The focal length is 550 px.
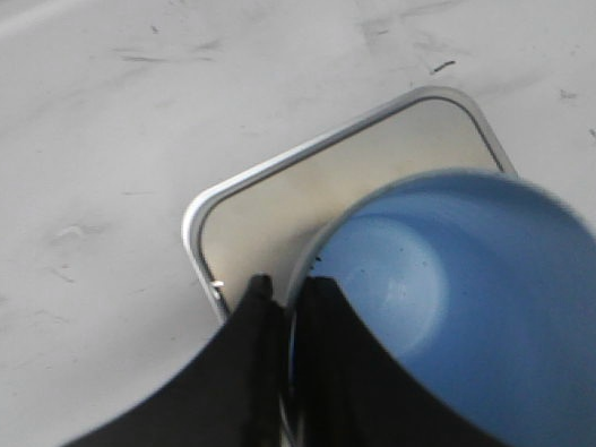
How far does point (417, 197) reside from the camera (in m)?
0.182

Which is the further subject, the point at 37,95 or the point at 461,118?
the point at 37,95

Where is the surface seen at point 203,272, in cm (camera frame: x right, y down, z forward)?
(-3.9, 2.0, 23.0)

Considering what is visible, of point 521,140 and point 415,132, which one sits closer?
point 415,132

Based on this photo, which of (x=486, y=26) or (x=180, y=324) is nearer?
(x=180, y=324)

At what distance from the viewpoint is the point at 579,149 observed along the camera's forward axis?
0.943 ft

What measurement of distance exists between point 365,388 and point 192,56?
234mm

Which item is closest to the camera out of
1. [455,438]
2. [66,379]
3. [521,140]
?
[455,438]

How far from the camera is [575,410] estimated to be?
0.159 m

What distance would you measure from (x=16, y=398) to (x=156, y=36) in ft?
0.599

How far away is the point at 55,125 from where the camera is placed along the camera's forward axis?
269 millimetres

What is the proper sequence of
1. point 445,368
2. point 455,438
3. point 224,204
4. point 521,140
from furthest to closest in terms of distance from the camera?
point 521,140
point 224,204
point 445,368
point 455,438

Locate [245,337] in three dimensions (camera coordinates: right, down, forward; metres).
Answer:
(-0.009, 0.019, 0.094)

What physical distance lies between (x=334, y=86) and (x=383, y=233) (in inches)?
4.36

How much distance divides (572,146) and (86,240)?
0.814ft

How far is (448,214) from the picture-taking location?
18.2cm

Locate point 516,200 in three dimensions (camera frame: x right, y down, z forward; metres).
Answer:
(0.066, -0.007, 0.169)

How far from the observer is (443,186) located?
17.3cm

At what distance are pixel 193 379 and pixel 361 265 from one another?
12.5 centimetres

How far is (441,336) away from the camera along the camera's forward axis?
0.195 m

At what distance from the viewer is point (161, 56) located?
0.276 metres

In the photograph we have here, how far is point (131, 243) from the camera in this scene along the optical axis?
0.873 ft
